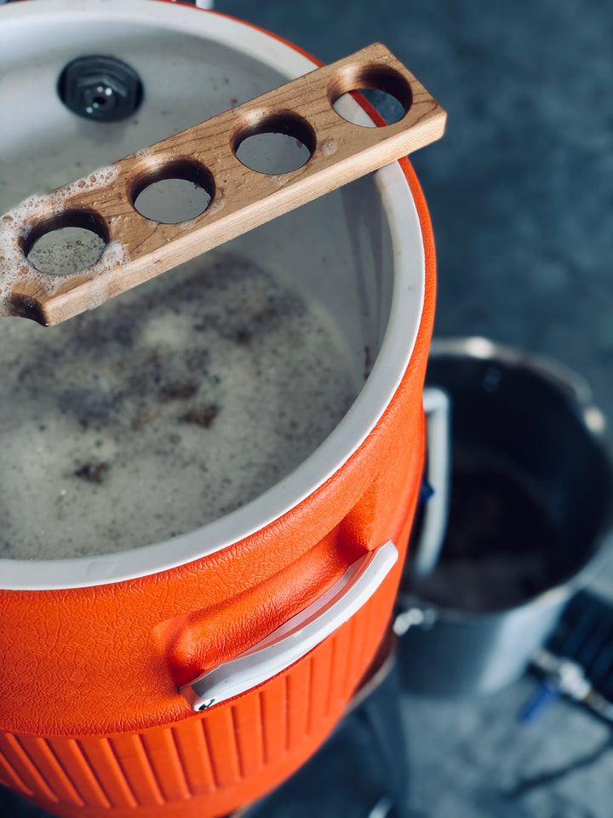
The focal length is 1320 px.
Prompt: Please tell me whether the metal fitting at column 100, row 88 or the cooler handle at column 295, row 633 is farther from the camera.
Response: metal fitting

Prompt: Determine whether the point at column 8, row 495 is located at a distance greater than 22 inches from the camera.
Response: yep

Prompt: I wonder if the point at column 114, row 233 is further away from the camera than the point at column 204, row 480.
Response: nope

